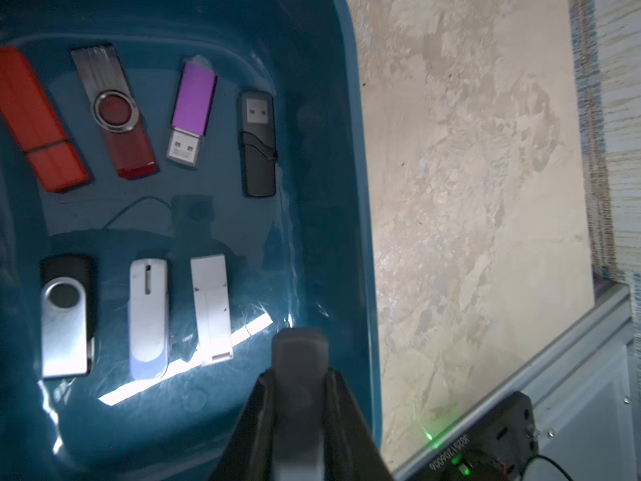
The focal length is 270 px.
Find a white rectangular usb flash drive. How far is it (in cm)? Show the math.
Location: (147, 308)
Edge pixels: (147, 258), (149, 378)
Size in pixels = sqrt((149 - 147)**2 + (378 - 258)**2) = 120 px
Real size ~ 5.7 cm
Distance = focal length * real size / size in pixels = 270 * 5.7 / 120 = 12.8 cm
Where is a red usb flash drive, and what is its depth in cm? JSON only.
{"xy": [3, 69], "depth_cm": 10.9}
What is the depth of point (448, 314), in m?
0.22
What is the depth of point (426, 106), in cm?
19.8
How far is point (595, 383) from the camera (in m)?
0.31
